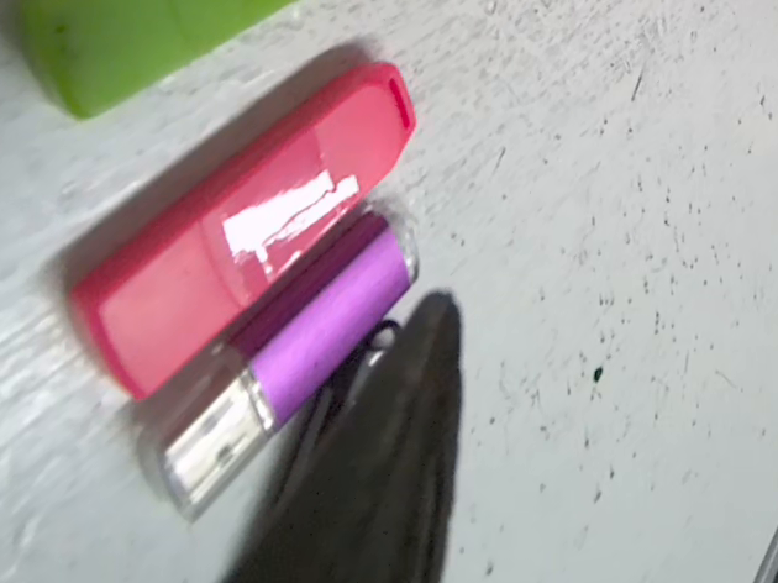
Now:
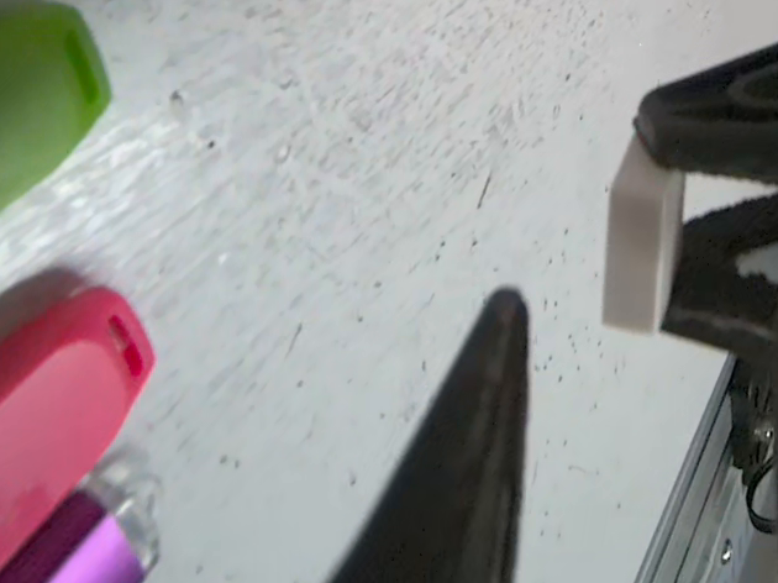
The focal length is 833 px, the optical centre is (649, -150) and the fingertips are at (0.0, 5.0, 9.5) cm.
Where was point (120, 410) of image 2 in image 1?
[392, 157]
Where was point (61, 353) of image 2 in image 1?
[366, 89]
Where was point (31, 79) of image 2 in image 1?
out of view
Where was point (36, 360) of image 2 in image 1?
[352, 89]
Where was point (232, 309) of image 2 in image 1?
[459, 117]
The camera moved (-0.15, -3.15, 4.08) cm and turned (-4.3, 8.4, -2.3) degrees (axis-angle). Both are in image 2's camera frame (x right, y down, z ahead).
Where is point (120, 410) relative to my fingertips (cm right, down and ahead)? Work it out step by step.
Same point in image 1: (392, 157)
Lens distortion: small
Corrected for the turn = (392, 157) rotated by (4.3, -8.4, 2.3) degrees = (248, 90)
Disparity in y = 90 - 410 = -320 px
Pixels from centre = 90 - (-150) = 240 px
Depth = (focal length * move down - pixels from centre * move ahead) / disparity = (833 * (-3.15) - 240 * 4.08) / (-320) = (-2623.95 - 979.2) / (-320) = -3603.15 / (-320) = 11.3 cm
Right of the camera ~ -7.2 cm
Down from the camera ~ 7.2 cm
From the fingertips = (right, down, depth) - fingertips = (-7.2, 7.2, 11.3) - (0.0, 5.0, 9.5) = (-7.2, 2.2, 1.8) cm
Between the fingers? no
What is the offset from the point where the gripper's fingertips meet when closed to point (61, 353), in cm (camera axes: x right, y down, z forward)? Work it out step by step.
Same point in image 1: (366, 89)
Lens distortion: small
Corrected for the turn = (366, 89) rotated by (4.3, -8.4, 2.3) degrees = (220, 21)
Disparity in y = 21 - 353 = -332 px
Pixels from centre = 21 - (-150) = 171 px
Depth = (focal length * move down - pixels from centre * move ahead) / disparity = (833 * (-3.15) - 171 * 4.08) / (-332) = (-2623.95 - 697.68) / (-332) = -3321.63 / (-332) = 10.0 cm
Right of the camera ~ -7.1 cm
Down from the camera ~ 5.7 cm
From the fingertips = (right, down, depth) - fingertips = (-7.1, 5.7, 10.0) - (0.0, 5.0, 9.5) = (-7.1, 0.7, 0.5) cm
Between the fingers? no
